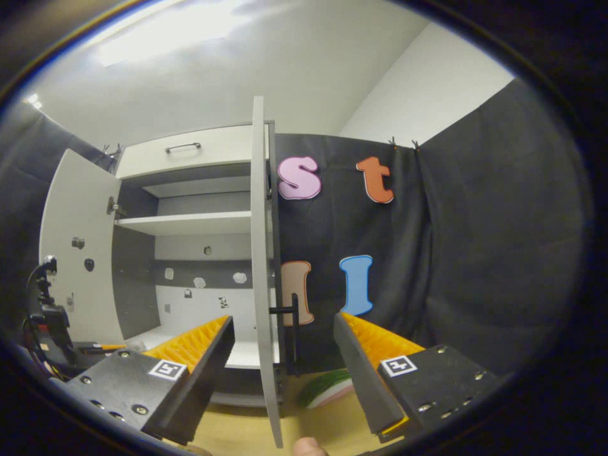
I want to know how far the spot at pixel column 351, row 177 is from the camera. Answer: 90.4 cm.
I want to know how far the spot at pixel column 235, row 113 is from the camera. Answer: 159.0 cm.
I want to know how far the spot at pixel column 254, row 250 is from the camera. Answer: 21.0 cm.
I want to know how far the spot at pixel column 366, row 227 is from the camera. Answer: 86.0 cm.
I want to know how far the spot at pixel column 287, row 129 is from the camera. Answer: 200.8 cm.
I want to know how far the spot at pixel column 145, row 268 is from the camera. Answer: 58.7 cm.
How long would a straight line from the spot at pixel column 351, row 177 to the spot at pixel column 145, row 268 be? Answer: 99.0 cm.
